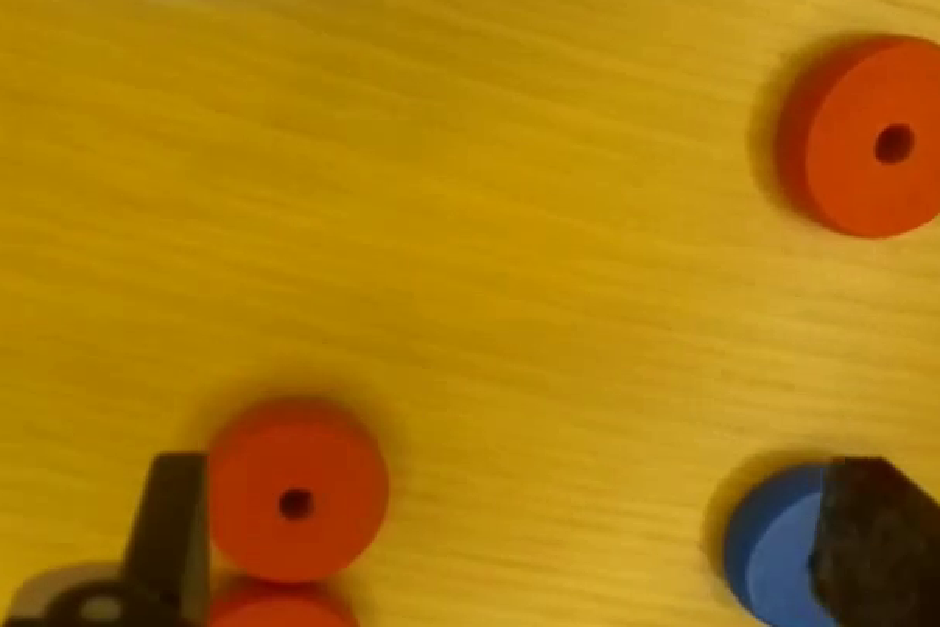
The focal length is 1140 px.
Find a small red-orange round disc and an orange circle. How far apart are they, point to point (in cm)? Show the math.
Small red-orange round disc: at (273, 621), depth ≈ 23.2 cm
Orange circle: at (881, 134), depth ≈ 21.3 cm
Gap in the image plane ≈ 14.9 cm
Depth gap = 23.2 - 21.3 = 1.9 cm
Total distance = √(gap in the image plane² + depth gap²) = √(14.9² + 1.9²) = 15.0 cm
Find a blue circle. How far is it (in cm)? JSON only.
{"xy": [771, 528], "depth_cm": 23.6}
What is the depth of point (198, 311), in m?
0.22
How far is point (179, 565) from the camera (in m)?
0.13
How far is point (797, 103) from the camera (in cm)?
21.1
